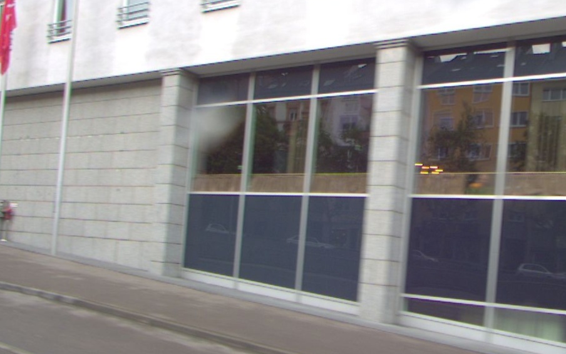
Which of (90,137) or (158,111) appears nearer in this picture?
(158,111)

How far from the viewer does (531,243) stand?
34.2ft

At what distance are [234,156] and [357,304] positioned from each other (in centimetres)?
1292

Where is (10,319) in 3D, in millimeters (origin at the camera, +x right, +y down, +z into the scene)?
(-3896, 2026, 9535)

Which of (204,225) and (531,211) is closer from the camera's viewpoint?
(531,211)

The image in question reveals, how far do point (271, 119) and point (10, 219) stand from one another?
30.0 ft

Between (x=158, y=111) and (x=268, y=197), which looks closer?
(x=268, y=197)

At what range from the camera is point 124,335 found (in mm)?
8991

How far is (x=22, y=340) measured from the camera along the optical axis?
26.7 ft

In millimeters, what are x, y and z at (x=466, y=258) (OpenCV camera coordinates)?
(3427, 1433, 11179)

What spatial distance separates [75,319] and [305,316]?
3755mm

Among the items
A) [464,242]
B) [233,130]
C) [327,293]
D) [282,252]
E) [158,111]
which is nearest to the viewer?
[464,242]

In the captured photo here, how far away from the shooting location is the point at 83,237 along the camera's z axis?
18868mm

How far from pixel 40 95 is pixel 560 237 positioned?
54.9 ft

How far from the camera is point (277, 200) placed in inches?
570

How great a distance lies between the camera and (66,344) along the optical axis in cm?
809

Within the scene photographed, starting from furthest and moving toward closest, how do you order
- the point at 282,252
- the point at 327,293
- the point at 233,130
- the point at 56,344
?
the point at 233,130 → the point at 282,252 → the point at 327,293 → the point at 56,344

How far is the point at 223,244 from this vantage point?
15366 mm

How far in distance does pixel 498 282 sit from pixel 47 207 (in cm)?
1447

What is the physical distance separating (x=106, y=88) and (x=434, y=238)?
442 inches

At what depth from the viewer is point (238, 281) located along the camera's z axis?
1486cm

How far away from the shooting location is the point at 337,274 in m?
13.1

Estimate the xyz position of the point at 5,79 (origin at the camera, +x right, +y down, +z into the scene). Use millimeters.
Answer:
(-7919, -2579, 20195)
